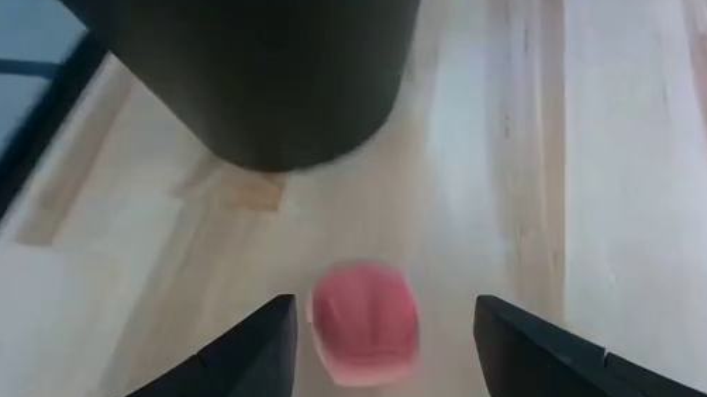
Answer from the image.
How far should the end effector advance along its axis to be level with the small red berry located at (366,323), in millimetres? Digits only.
5
